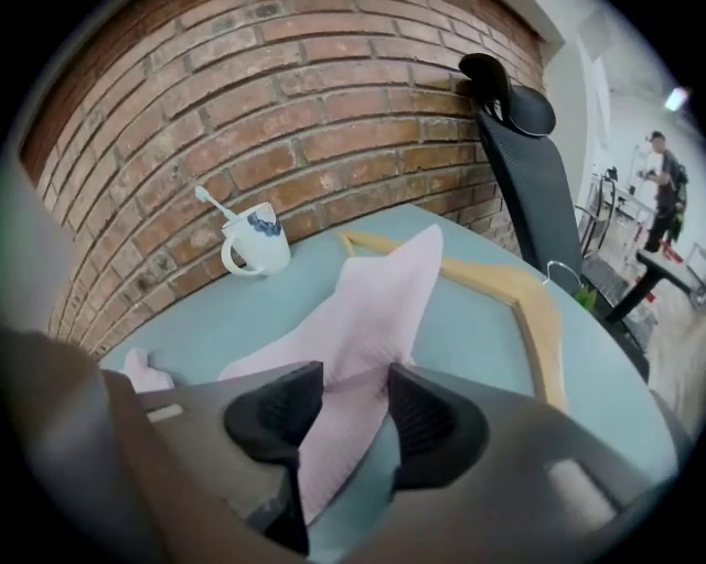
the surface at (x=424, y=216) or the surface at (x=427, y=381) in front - The surface at (x=427, y=381)
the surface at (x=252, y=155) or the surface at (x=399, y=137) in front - The surface at (x=252, y=155)
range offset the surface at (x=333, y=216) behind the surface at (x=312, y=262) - 7 centimeters
